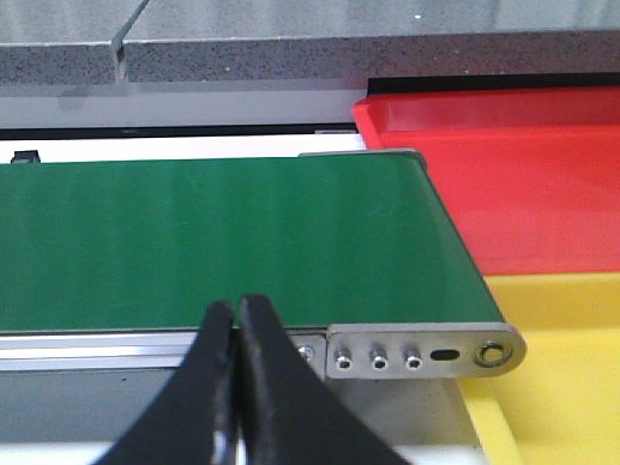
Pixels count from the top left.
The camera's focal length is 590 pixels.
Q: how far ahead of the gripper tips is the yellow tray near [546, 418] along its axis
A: 131 mm
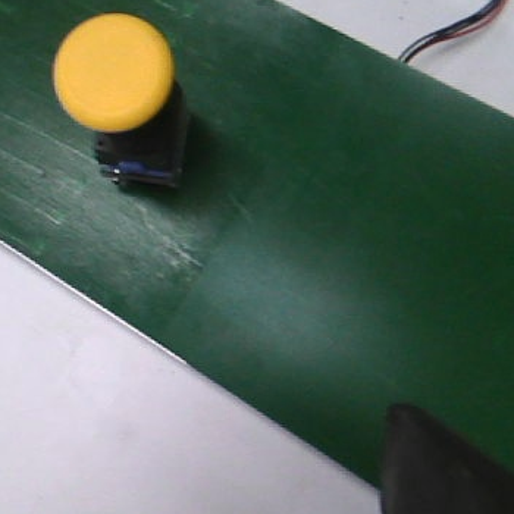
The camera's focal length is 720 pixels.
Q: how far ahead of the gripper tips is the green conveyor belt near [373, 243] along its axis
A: 167 mm
